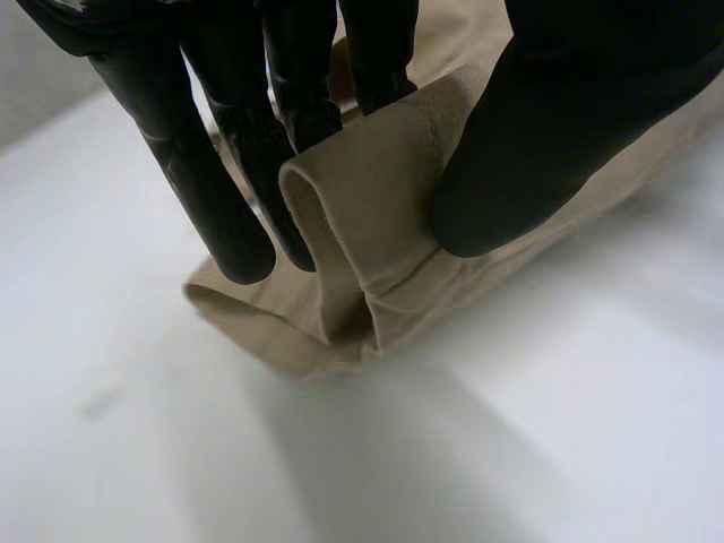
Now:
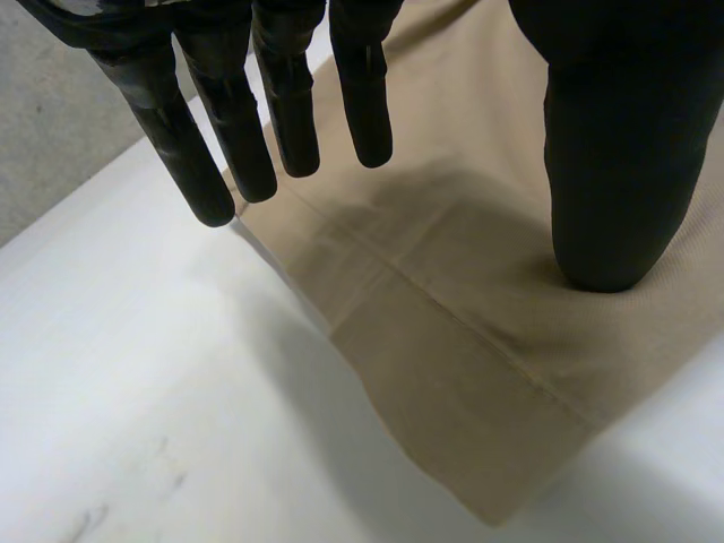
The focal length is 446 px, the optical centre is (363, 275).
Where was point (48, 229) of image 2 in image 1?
[24, 156]
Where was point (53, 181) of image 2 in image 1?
[30, 109]
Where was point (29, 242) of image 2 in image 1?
[5, 167]
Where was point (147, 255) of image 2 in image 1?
[130, 198]
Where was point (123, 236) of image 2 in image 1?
[106, 177]
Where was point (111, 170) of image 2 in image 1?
[90, 107]
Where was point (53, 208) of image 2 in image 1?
[29, 136]
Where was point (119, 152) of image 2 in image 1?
[98, 89]
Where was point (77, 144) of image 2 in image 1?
[57, 76]
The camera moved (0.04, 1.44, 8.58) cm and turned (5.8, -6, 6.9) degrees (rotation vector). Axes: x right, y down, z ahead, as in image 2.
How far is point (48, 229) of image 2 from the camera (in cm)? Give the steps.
Same point in image 1: (24, 156)
Lens distortion: small
With the camera's turn undone = (24, 156) rotated by (-5.8, 6, -6.9) degrees = (89, 245)
Parallax in x = 89 - 48 = 41 px
Pixels from centre = 89 - 363 = -274 px
Depth = (focal length * move right - pixels from centre * move ahead) / parallax = (446 * 0.04 - (-274) * 8.58) / 41 = (17.84 - (-2350.92)) / 41 = 2368.76 / 41 = 57.8 cm
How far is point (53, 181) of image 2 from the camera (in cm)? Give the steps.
Same point in image 1: (30, 109)
Lens distortion: small
With the camera's turn undone = (30, 109) rotated by (-5.8, 6, -6.9) degrees = (92, 202)
Parallax in x = 92 - 53 = 39 px
Pixels from centre = 92 - 363 = -271 px
Depth = (focal length * move right - pixels from centre * move ahead) / parallax = (446 * 0.04 - (-271) * 8.58) / 39 = (17.84 - (-2325.18)) / 39 = 2343.02 / 39 = 60.1 cm
